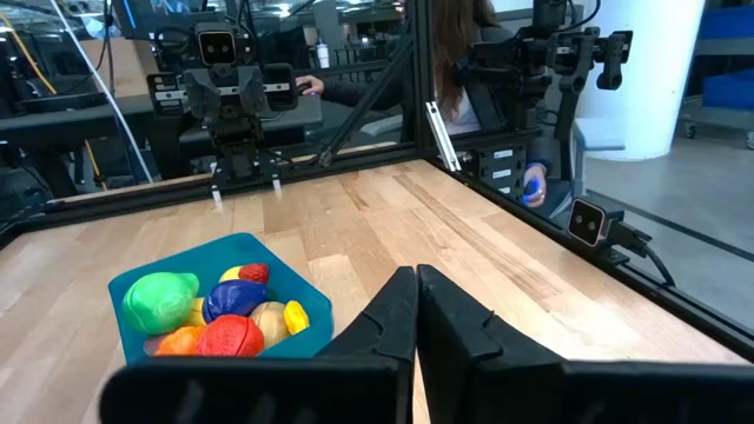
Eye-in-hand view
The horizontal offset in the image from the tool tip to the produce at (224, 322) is 0.118 meters to the left.
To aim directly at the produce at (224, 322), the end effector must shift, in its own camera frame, down.
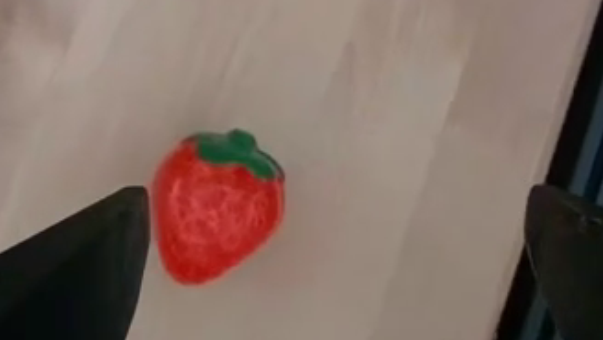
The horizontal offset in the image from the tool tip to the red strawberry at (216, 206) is 0.025 meters to the left.
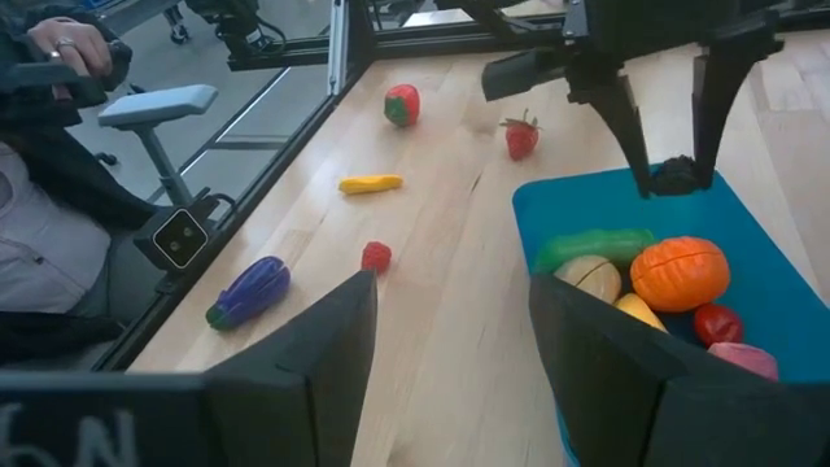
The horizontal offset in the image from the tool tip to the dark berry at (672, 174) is 0.139 meters to the right.
